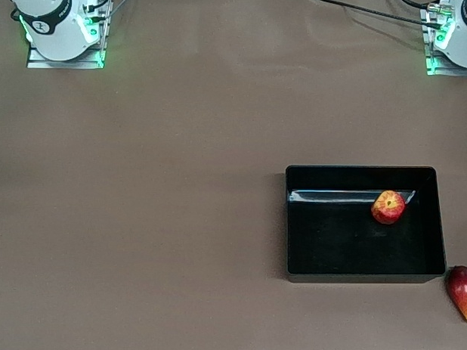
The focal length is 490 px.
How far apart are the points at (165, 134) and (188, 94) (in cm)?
12.7
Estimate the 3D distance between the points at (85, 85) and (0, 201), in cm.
35.2
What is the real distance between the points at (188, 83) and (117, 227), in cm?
41.1
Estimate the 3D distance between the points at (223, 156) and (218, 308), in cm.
36.7
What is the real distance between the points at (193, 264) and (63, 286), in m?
0.28
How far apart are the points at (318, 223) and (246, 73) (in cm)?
43.1
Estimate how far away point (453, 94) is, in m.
1.23
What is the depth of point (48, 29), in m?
1.18
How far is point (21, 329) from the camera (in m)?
1.04
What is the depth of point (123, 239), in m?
1.11
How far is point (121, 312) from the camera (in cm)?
105.5
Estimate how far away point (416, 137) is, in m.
1.19
